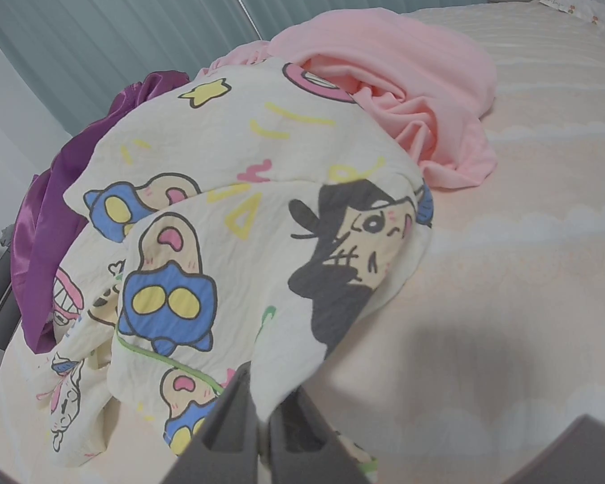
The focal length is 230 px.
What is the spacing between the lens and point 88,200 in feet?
0.218

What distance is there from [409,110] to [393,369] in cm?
10.3

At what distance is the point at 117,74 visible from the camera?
0.942 m

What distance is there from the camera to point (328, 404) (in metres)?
0.067

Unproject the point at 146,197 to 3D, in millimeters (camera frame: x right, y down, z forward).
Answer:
(-54, -16, 69)

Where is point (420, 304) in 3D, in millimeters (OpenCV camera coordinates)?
(42, 22, 78)

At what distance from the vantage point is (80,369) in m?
0.075

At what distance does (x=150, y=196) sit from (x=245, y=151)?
37mm

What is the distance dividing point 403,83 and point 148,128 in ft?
0.366

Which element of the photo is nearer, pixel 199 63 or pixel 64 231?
pixel 64 231

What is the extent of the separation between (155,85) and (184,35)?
1.281 metres

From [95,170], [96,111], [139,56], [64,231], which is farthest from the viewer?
[96,111]

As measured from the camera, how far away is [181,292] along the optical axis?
0.079 metres

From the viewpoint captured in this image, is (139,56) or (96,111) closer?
(139,56)

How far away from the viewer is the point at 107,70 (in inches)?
35.60

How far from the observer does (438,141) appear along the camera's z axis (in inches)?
3.80

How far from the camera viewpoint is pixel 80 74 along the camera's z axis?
86.2cm

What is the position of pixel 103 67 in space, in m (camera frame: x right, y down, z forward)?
(-1.183, -1.123, 0.886)

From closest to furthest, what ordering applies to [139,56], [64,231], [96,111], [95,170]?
[95,170] < [64,231] < [139,56] < [96,111]

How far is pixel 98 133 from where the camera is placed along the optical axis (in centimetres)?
11.9

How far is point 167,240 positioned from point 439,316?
100 millimetres

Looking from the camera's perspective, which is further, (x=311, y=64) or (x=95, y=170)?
(x=311, y=64)

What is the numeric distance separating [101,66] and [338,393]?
6.139 ft
